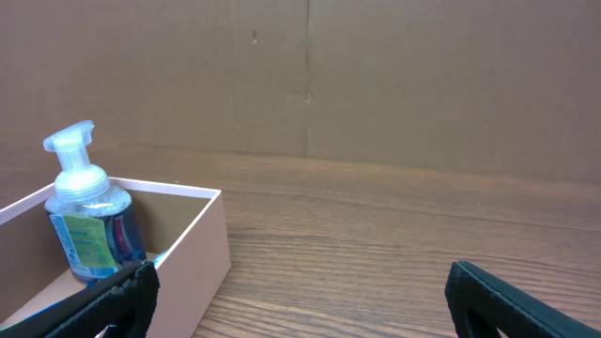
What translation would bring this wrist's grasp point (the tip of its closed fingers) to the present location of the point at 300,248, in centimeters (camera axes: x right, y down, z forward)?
(0.4, 6.8, 29.6)

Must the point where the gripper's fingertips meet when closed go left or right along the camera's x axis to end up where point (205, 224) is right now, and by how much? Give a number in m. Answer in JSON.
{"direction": "left", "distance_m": 0.085}

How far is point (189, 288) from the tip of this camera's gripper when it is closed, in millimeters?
203

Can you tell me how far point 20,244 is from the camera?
29.5 cm

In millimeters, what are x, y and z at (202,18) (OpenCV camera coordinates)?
(-177, -278, 563)

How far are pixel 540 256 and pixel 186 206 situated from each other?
1.415 feet

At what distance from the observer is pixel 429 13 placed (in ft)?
1.626

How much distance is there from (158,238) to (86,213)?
9.2 centimetres

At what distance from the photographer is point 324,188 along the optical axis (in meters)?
0.532

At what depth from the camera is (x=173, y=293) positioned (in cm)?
23.7

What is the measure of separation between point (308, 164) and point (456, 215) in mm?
281

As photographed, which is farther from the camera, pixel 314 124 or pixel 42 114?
pixel 42 114

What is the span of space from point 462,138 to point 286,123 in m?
0.337

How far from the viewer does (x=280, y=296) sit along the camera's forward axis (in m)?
0.321

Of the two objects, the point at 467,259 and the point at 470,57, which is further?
the point at 470,57

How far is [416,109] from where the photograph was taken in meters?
0.563

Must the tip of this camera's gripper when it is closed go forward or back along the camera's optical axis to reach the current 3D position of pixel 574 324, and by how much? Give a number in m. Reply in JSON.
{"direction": "back", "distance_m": 0.037}

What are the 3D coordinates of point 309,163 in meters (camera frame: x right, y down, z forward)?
(0.024, -0.008, 0.621)

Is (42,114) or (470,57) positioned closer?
(470,57)

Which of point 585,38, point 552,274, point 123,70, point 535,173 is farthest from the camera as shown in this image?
point 123,70

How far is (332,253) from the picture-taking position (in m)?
0.381

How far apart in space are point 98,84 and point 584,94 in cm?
92.7

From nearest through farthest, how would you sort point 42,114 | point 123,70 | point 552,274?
point 552,274
point 123,70
point 42,114

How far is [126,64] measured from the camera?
628 millimetres

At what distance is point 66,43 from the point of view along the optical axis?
24.82 inches

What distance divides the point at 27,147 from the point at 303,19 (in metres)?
0.687

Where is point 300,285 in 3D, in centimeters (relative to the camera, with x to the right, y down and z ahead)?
(0.2, 13.0, 33.4)
